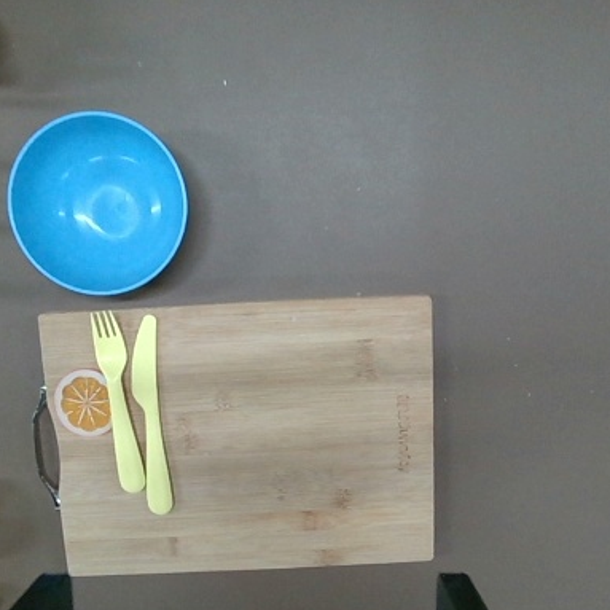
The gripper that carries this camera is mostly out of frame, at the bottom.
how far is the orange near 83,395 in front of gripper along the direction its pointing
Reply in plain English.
For the fingertips to be even with the orange near 83,395, the arm must advance 0.358 m.

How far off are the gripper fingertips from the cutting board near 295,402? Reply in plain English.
From the fingertips, the distance to the cutting board comes to 0.364 m.

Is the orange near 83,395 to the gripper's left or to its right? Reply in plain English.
With the gripper as reference, the orange near 83,395 sits to the left.

